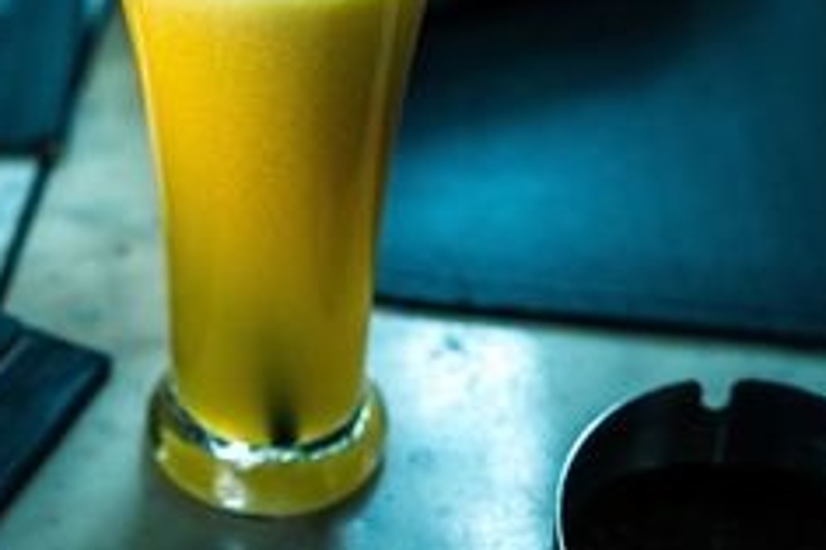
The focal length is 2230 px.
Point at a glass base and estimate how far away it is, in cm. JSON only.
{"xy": [264, 464], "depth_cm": 53.8}
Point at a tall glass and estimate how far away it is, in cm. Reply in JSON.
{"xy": [271, 124], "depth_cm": 50.3}
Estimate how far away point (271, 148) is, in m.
0.506
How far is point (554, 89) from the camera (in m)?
0.714
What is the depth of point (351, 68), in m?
0.501
